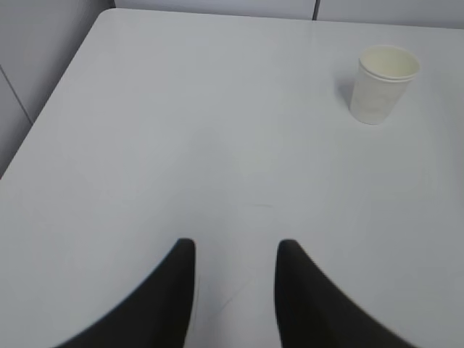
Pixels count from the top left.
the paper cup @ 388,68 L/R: right
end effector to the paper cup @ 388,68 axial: 38.9 centimetres
